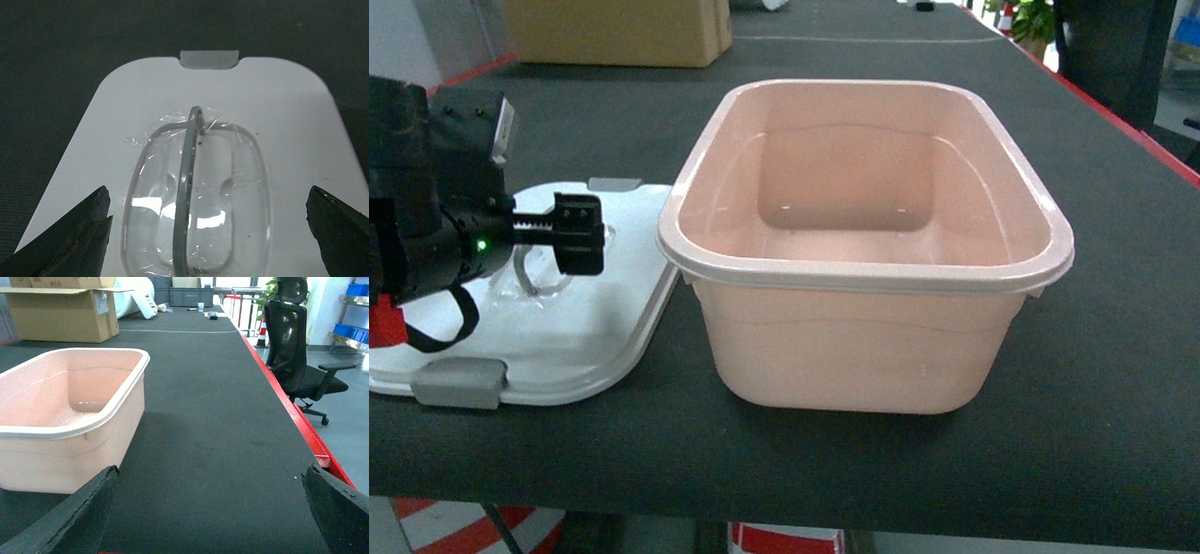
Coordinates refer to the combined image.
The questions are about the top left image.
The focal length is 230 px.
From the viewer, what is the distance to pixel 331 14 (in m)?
0.34

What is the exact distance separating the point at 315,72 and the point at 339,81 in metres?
0.03

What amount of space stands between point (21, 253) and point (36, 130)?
8.64 inches

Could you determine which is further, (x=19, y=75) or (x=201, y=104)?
(x=19, y=75)

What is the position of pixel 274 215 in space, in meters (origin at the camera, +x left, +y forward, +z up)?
(-0.054, 0.148, -0.046)

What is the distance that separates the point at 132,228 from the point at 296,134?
140 mm

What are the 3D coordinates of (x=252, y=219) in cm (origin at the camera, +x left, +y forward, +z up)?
(-4.0, 15.0, -4.9)

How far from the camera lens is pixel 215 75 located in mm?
229

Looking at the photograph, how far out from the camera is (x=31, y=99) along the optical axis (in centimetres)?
27.6

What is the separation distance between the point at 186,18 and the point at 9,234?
35.0 centimetres

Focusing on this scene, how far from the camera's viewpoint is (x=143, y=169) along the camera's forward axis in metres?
0.18

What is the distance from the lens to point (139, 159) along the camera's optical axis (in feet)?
0.61

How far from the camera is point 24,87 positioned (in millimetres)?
292

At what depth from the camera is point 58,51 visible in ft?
1.10

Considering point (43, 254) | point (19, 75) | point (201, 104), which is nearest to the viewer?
point (43, 254)

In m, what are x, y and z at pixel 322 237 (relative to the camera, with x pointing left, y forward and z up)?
(-0.051, 0.090, -0.036)

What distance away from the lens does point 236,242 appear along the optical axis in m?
0.14

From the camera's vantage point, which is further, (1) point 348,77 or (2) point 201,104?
(1) point 348,77

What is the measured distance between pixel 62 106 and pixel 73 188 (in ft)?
0.43

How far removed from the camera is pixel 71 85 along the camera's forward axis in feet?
0.94

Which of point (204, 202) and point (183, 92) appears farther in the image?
point (183, 92)

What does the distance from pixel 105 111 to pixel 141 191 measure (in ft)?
0.30

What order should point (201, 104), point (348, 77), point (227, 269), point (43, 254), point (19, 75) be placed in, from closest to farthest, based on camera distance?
point (43, 254) → point (227, 269) → point (201, 104) → point (348, 77) → point (19, 75)
